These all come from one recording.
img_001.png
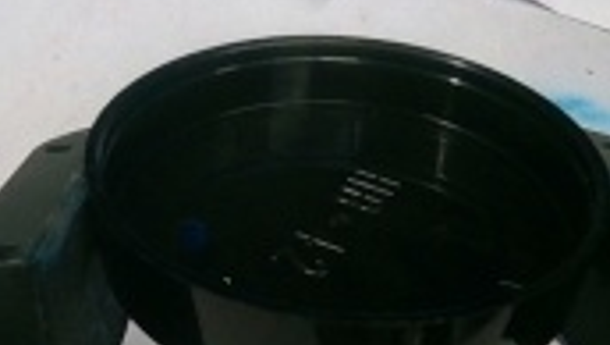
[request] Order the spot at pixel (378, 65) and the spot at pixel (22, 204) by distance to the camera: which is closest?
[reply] I'd say the spot at pixel (22, 204).
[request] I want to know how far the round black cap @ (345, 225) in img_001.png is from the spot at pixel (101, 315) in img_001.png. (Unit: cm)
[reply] It comes to 3.4 centimeters.
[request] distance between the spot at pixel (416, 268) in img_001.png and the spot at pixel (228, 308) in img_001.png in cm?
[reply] My estimate is 3.2 centimeters.
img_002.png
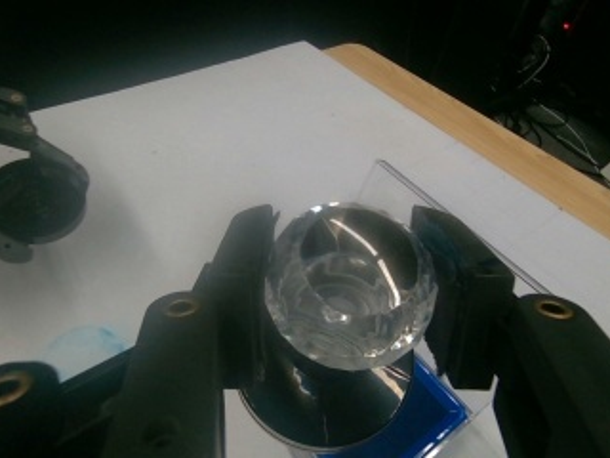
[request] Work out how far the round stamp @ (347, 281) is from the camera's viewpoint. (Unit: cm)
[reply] About 8.8 centimeters from the camera.
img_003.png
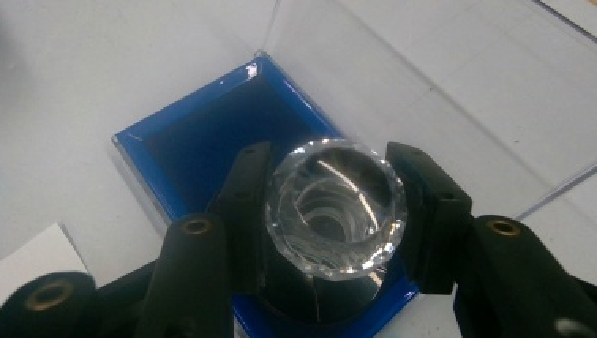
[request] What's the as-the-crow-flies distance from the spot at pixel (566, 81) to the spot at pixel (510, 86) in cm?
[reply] Estimated: 3.8 centimeters.
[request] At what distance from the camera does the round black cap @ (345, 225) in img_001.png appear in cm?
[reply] Somewhere near 10.3 centimeters.
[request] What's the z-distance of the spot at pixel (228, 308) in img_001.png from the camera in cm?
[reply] 7.4 centimeters.
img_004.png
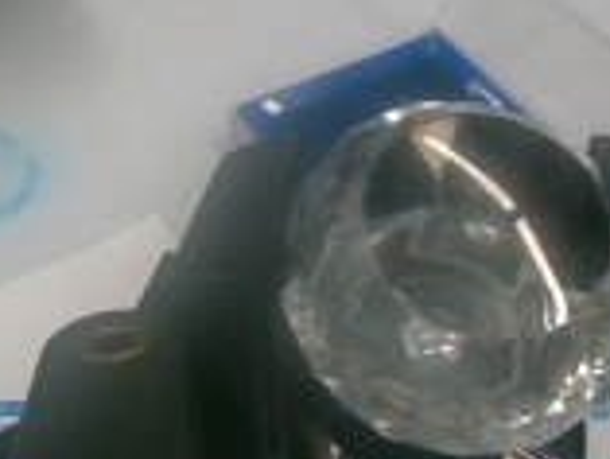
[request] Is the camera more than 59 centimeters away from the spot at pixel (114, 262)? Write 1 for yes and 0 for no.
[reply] 0
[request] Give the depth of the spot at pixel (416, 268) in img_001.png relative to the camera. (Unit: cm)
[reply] I'd say 9.8 centimeters.
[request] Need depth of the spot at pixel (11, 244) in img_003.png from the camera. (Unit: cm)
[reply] About 14.7 centimeters.
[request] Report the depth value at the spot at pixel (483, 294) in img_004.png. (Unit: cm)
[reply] Roughly 8.5 centimeters.
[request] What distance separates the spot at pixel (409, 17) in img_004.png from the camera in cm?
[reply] That's 33.9 centimeters.
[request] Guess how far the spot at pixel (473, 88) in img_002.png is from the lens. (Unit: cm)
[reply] Roughly 153.7 centimeters from the viewpoint.
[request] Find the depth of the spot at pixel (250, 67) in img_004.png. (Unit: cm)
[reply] Its depth is about 31.6 centimeters.
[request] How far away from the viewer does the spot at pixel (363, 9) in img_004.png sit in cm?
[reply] 34.1 centimeters from the camera.
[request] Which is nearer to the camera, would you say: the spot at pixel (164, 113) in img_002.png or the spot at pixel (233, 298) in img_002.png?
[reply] the spot at pixel (233, 298) in img_002.png
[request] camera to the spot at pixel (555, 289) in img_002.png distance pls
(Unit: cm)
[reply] The camera is 31.4 centimeters from the spot at pixel (555, 289) in img_002.png.
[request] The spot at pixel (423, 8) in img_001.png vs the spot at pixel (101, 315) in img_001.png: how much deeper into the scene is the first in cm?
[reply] About 10.7 centimeters.
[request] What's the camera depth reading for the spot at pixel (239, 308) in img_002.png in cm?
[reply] The camera is 7.6 centimeters from the spot at pixel (239, 308) in img_002.png.
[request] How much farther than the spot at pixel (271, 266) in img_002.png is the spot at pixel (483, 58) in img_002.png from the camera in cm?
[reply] Depth difference is 136.2 centimeters.
